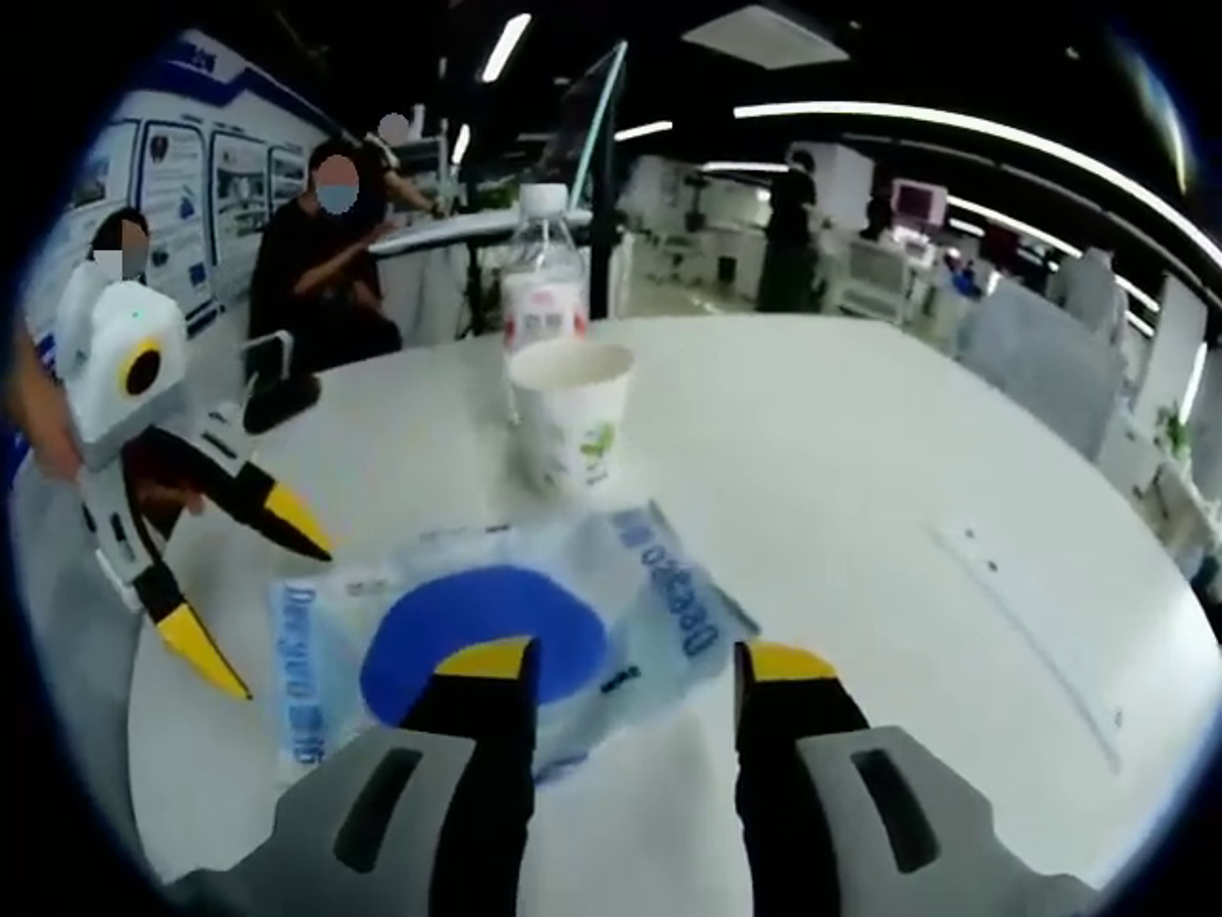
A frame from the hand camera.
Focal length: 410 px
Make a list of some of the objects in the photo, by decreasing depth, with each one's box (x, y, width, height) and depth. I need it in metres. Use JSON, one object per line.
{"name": "gray office chair", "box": [823, 239, 90, 86], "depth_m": 2.073}
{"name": "computer monitor", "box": [892, 180, 55, 45], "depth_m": 2.013}
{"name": "clear plastic bottle", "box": [500, 183, 88, 184], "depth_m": 0.230}
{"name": "white paper cup", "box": [508, 338, 126, 159], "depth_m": 0.187}
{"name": "blue plastic wipes packet", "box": [269, 504, 489, 279], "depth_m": 0.167}

